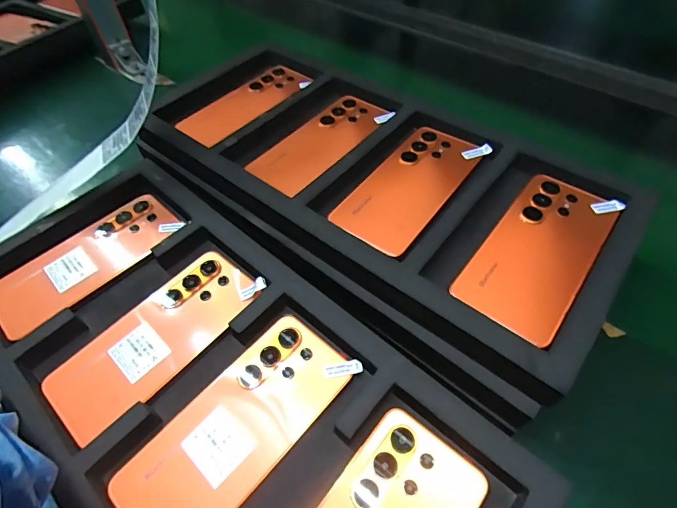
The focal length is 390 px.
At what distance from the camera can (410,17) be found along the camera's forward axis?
0.807m

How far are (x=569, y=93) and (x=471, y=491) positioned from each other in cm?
65.0

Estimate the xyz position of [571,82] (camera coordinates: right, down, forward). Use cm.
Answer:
(38.3, -28.2, 64.7)

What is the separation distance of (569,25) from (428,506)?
157.0 cm

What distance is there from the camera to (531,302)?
0.292m

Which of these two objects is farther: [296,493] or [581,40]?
[581,40]

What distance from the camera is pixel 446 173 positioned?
0.381 m

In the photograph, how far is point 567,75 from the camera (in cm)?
65.2

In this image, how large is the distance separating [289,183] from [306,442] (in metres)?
0.253

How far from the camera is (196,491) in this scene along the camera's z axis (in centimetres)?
25.8

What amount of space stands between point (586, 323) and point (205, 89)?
45.1 cm

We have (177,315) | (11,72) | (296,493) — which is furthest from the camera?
(11,72)

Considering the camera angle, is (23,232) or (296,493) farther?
(23,232)

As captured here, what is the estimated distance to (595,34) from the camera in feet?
4.285

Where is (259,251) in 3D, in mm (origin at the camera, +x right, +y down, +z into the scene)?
(-71, -2, 354)

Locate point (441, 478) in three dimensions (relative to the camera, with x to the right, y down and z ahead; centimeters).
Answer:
(6.7, 14.6, 25.5)

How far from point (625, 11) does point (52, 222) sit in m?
1.601

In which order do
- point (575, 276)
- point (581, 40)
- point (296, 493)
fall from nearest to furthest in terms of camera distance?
point (296, 493) < point (575, 276) < point (581, 40)

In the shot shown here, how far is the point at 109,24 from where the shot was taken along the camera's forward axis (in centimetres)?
62.6

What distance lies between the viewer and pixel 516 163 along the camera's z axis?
15.15 inches

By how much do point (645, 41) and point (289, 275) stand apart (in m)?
1.537

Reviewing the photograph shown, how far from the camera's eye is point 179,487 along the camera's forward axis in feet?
0.853

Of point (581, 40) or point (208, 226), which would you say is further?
point (581, 40)
